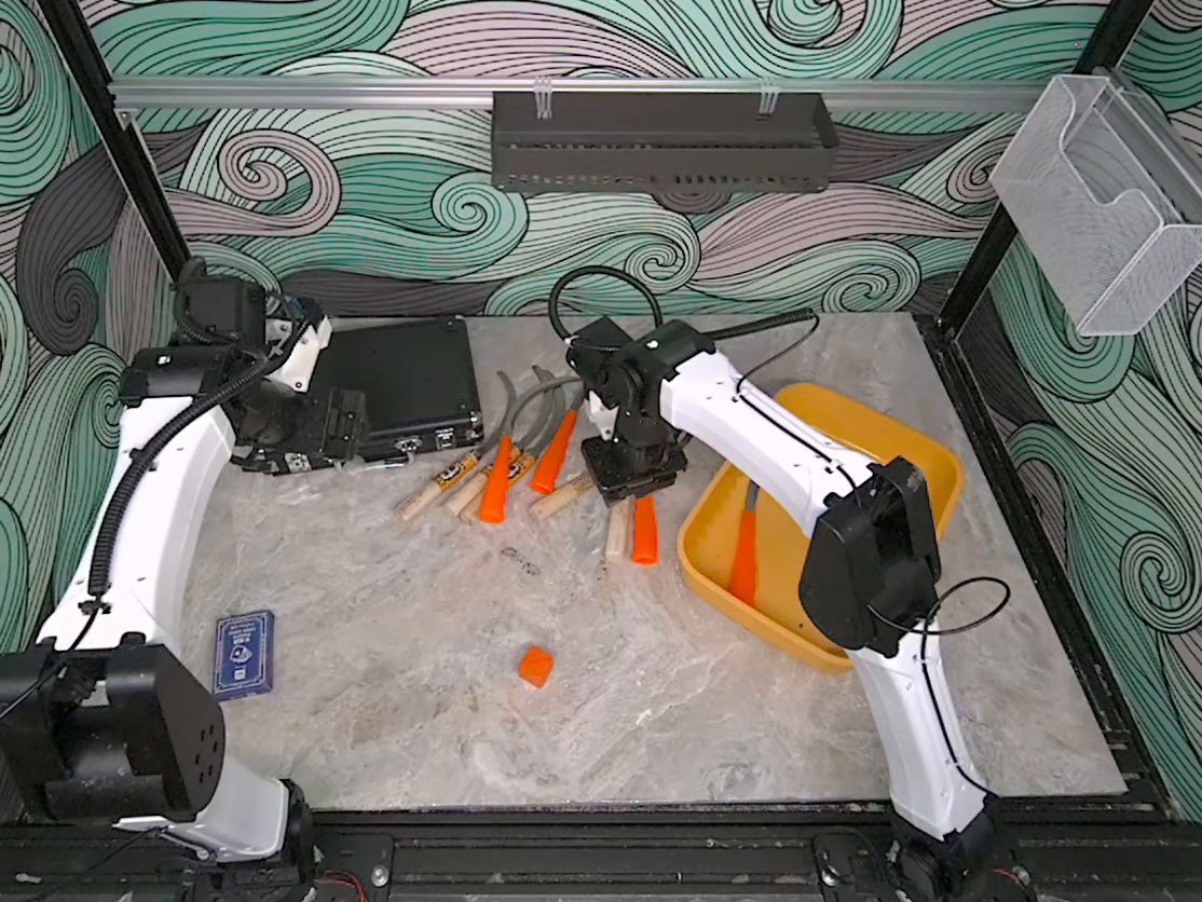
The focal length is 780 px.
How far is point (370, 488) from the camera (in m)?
1.04
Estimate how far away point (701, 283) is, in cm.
123.8
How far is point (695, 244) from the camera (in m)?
1.18
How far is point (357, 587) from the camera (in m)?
0.95
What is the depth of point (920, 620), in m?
0.60
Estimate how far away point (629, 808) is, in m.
0.82
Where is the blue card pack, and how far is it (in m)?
(243, 641), 0.882 m
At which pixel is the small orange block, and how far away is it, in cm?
(533, 667), 86.0 cm
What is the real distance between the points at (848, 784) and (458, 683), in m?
0.42
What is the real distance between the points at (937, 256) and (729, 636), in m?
0.68
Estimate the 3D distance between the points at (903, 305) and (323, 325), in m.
0.94
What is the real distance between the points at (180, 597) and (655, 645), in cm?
57.2
